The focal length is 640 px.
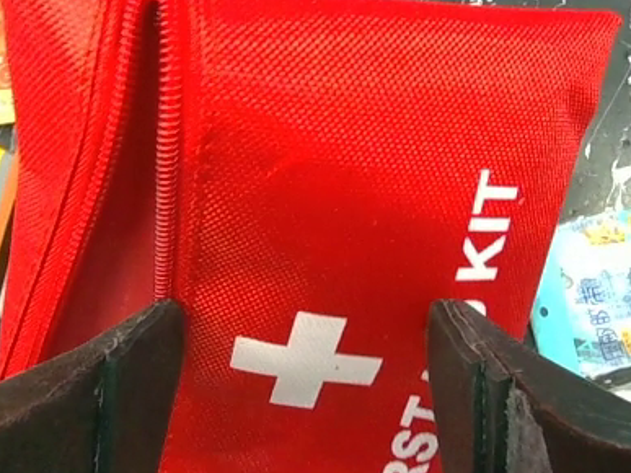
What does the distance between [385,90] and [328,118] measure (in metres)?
0.01

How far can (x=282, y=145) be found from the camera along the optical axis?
132 millimetres

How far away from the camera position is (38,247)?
13.8 centimetres

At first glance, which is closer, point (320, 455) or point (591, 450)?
point (591, 450)

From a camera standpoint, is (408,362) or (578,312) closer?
(408,362)

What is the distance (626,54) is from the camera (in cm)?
29.9

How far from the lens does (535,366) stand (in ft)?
0.32

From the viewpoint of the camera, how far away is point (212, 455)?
6.71 inches

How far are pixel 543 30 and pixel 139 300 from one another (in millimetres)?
109

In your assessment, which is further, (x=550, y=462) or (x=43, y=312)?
(x=43, y=312)

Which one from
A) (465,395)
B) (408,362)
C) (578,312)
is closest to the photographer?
(465,395)

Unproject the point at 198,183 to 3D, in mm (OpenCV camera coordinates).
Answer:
(-24, -11, 133)

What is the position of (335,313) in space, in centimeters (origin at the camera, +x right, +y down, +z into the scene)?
(0.5, 1.8, 15.1)

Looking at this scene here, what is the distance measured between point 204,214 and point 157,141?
0.02 m

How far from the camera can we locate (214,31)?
124 millimetres

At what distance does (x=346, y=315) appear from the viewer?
5.97 inches

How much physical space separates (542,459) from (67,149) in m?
0.10

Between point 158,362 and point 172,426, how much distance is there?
0.04 meters

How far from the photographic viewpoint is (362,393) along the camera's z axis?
163 millimetres

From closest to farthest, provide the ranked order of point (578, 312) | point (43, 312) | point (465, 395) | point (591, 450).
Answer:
1. point (591, 450)
2. point (465, 395)
3. point (43, 312)
4. point (578, 312)

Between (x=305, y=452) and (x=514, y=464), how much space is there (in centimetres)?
9.5

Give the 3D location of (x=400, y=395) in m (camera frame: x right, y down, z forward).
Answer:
(0.022, 0.041, 0.164)

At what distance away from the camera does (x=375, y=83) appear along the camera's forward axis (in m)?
0.13
